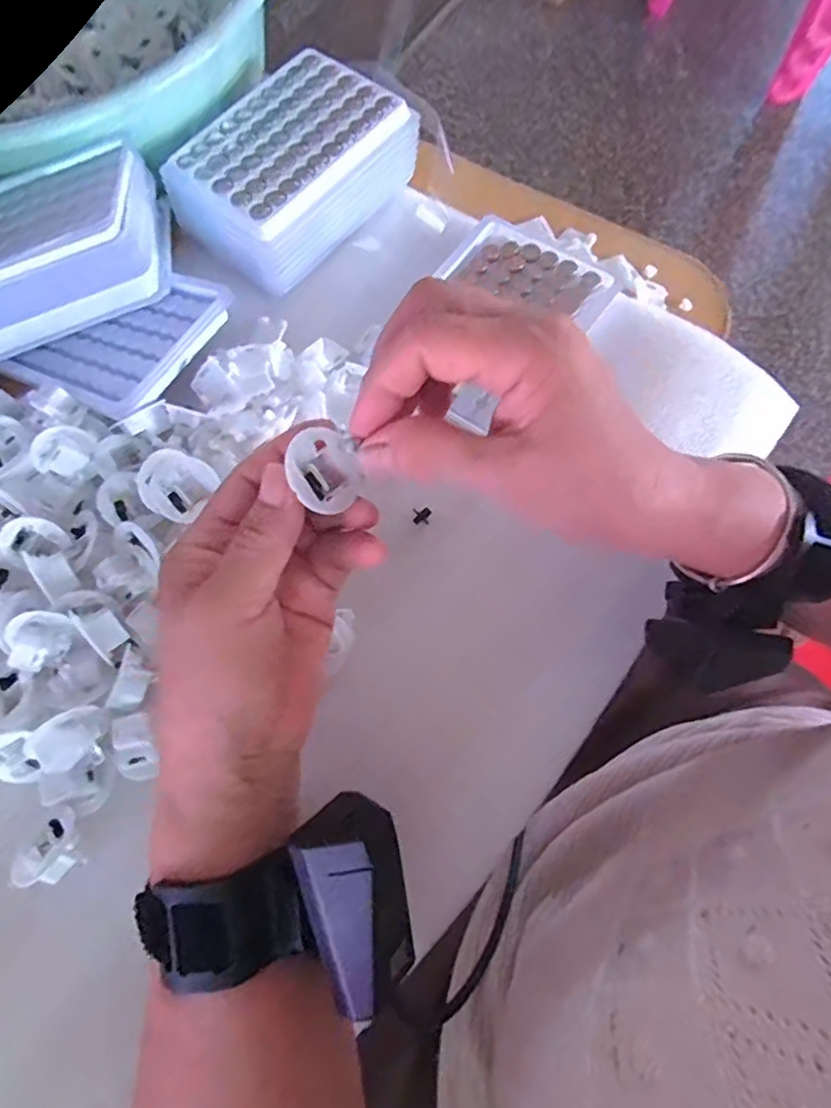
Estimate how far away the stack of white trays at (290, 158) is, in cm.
37.3
